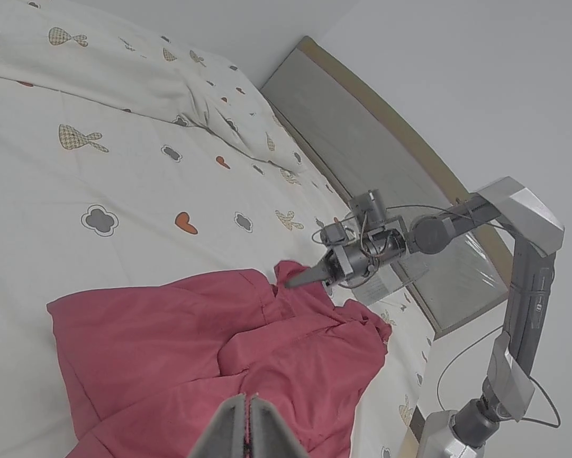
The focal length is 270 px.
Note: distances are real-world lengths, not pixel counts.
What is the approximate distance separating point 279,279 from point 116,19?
90.9 cm

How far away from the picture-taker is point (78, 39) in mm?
390

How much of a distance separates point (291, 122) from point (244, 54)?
1.313 ft

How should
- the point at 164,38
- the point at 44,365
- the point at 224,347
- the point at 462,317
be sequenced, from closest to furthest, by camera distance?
the point at 44,365 < the point at 224,347 < the point at 164,38 < the point at 462,317

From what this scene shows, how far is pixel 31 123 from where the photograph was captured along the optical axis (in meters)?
0.291

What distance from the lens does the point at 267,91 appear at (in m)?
1.416

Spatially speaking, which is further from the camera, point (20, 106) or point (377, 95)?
point (377, 95)

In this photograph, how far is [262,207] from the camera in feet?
2.011

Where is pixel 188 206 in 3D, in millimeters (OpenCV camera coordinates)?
(-160, -40, 435)

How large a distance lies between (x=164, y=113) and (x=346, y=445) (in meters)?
0.698

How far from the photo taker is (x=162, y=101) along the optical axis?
0.552 m

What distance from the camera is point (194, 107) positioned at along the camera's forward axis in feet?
2.005

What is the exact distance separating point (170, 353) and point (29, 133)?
368 millimetres

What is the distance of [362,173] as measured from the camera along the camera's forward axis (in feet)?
3.880

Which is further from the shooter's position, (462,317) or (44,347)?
(462,317)

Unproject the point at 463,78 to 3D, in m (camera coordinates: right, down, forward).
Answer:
(0.816, -0.689, 1.079)

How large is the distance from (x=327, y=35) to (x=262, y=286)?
1.572m

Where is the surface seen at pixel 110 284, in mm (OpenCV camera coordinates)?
(-186, 56, 251)

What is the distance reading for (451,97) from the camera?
1111mm

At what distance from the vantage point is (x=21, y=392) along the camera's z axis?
0.127 metres

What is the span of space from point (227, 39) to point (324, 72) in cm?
47.2

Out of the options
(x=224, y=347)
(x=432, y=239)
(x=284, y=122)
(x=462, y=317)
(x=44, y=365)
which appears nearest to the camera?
(x=44, y=365)
